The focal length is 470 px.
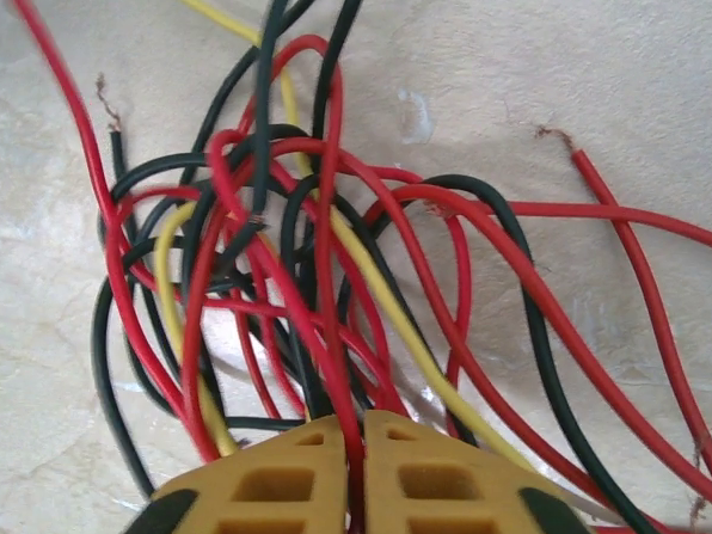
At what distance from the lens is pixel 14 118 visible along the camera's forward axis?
0.163m

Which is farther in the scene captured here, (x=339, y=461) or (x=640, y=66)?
(x=640, y=66)

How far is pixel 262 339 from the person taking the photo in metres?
0.142

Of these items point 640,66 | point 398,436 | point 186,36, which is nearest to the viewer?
point 398,436

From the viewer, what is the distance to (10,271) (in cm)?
17.4

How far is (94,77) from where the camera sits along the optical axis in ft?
0.497

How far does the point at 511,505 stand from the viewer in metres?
0.060

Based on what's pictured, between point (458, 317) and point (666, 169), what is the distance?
61 mm

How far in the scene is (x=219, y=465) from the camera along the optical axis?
0.071 m

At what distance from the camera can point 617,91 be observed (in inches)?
4.39

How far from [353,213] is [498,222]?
0.038 m

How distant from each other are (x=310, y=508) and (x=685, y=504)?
112 millimetres

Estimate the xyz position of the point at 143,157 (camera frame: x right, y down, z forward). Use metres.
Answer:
(-0.068, -0.035, 0.150)

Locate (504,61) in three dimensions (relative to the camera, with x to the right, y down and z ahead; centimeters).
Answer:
(3.7, -5.2, 11.7)

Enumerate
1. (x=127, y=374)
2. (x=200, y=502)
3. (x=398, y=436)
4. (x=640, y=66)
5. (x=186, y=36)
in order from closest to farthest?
(x=200, y=502) < (x=398, y=436) < (x=640, y=66) < (x=186, y=36) < (x=127, y=374)

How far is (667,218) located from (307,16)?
0.348ft

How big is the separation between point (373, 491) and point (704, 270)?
9.9 centimetres

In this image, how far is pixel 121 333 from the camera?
0.163 meters

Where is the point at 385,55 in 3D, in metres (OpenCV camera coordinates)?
(0.008, -0.057, 0.125)

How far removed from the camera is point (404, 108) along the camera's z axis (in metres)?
0.126

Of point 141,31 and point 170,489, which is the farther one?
point 141,31

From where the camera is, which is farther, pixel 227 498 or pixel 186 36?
pixel 186 36

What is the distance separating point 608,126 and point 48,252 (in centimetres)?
18.2
